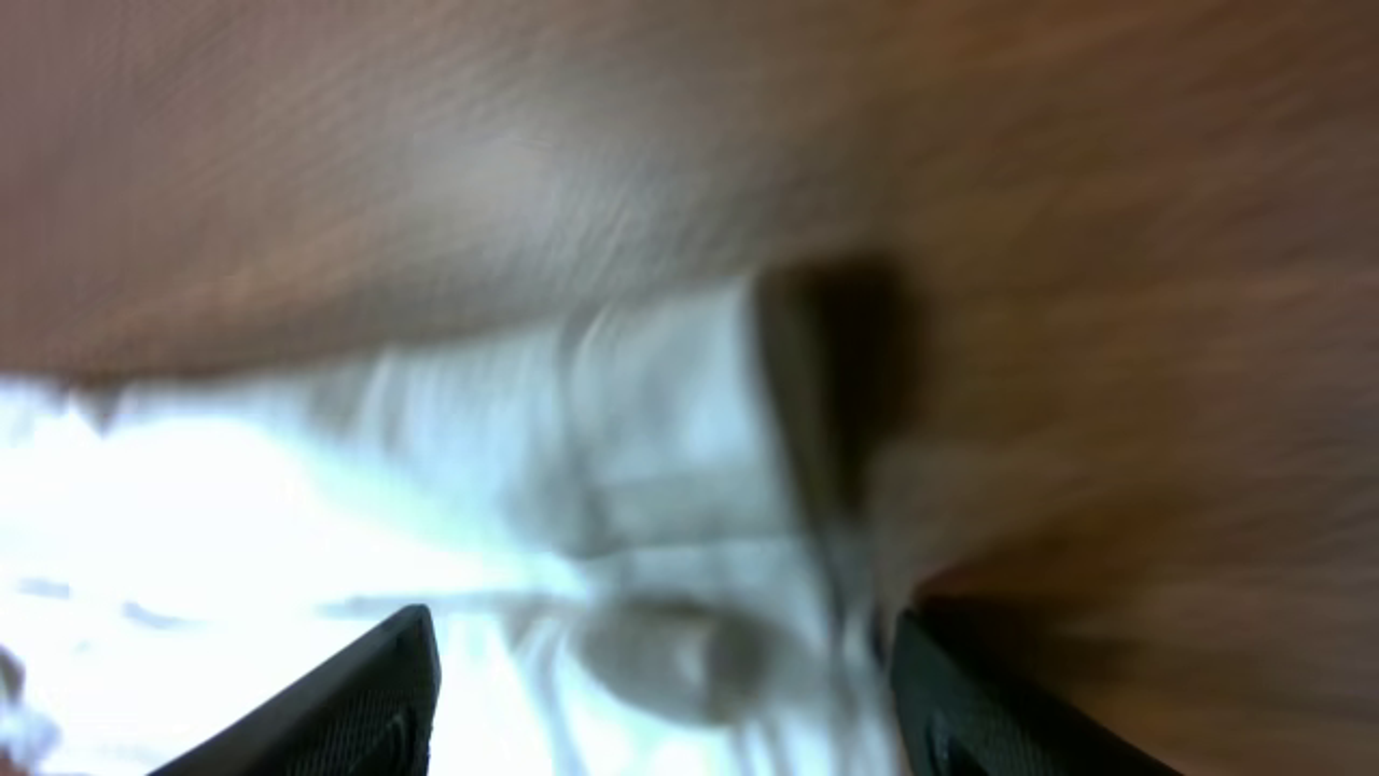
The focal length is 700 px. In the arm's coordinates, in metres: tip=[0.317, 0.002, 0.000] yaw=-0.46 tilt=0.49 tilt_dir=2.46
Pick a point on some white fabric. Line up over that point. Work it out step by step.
White fabric: pixel (548, 477)
Spot straight below the gripper: (730, 580)
Gap right in the picture ≈ -0.035 m
Gap up in the picture ≈ 0.010 m
Picture right, in the arm's axes = (cos(yaw), sin(yaw)) = (cos(-0.46), sin(-0.46)) = (0.896, -0.444)
Picture up, in the arm's axes = (-sin(yaw), cos(yaw)) = (0.444, 0.896)
Move = gap right × picture right + gap up × picture up = -0.035 × (0.896, -0.444) + 0.010 × (0.444, 0.896) = (-0.027, 0.025) m
Target = tip + move = (0.317, 0.002) + (-0.027, 0.025) = (0.290, 0.027) m
Length of the move = √((-0.027)² + 0.025²) = 0.037 m
Lined up to begin with (within 0.02 m)? 0.037 ≥ 0.02, so no
